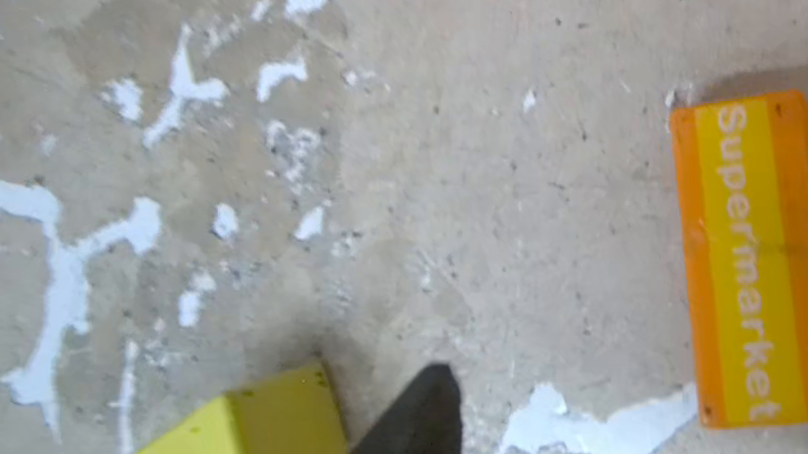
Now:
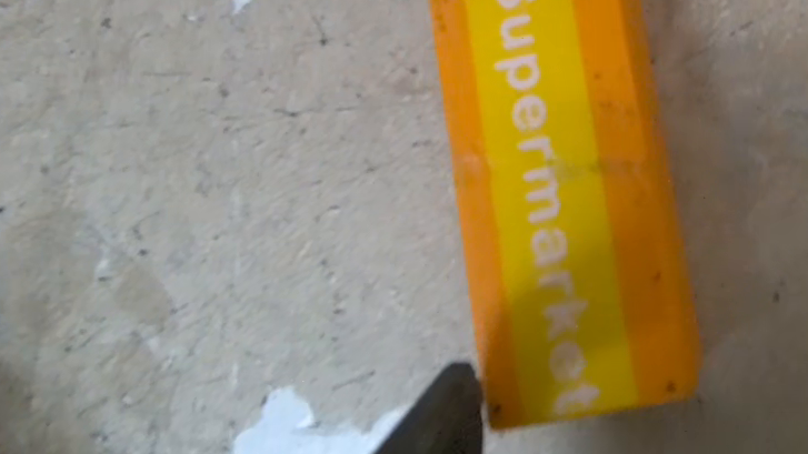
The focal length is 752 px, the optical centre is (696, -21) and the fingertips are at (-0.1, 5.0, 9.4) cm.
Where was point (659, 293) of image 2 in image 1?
out of view
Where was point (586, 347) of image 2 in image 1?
[771, 376]
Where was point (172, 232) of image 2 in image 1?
[474, 262]
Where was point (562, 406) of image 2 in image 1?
[754, 416]
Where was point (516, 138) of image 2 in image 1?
[728, 222]
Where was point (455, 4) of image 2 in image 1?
[689, 125]
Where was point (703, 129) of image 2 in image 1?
out of view
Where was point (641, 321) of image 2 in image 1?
out of view
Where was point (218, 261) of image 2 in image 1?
[504, 286]
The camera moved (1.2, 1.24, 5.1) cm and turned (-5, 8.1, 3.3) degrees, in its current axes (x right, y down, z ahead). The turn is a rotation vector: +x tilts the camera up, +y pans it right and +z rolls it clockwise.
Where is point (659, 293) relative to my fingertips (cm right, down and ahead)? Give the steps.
Match in image 1: out of view, so can't triangulate
Depth by eye ~ 10.0 cm
Right of the camera ~ -0.5 cm
Down from the camera ~ 3.9 cm
From the fingertips = (right, down, depth) - fingertips = (-0.5, 3.9, 10.0) - (-0.1, 5.0, 9.4) = (-0.4, -1.1, 0.6) cm
Is that point where the fingertips would close? maybe
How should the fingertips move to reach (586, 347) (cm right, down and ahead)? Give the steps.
Match in image 1: (771, 376)
Lens distortion: small
Corrected for the turn = (771, 376) rotated by (5, -8.1, -3.3) degrees = (683, 292)
Disparity in x = 683 - 586 = 97 px
Pixels from centre = 683 - 696 = -13 px
Depth = (focal length * move right - pixels from centre * move ahead) / disparity = (752 * 1.2 - (-13) * 5.1) / 97 = (902.4 - (-66.3)) / 97 = 968.7 / 97 = 10.0 cm
Right of the camera ~ -1.5 cm
Down from the camera ~ 4.6 cm
From the fingertips = (right, down, depth) - fingertips = (-1.5, 4.6, 10.0) - (-0.1, 5.0, 9.4) = (-1.4, -0.4, 0.6) cm
Is that point where the fingertips would close? maybe
